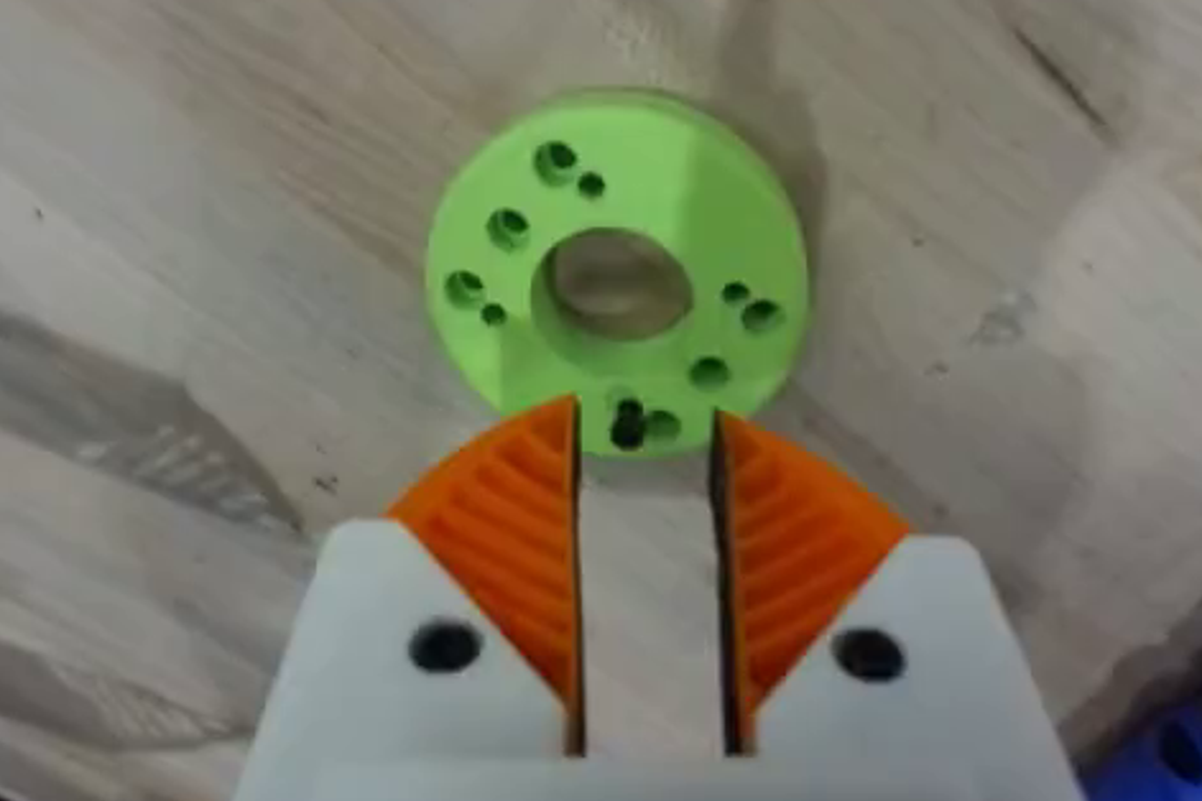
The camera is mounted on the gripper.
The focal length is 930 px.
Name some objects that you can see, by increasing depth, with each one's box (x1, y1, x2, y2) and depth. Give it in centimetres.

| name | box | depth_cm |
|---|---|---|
| green round disc | [426, 92, 809, 457] | 19.5 |
| black plastic part | [610, 398, 648, 452] | 22.6 |

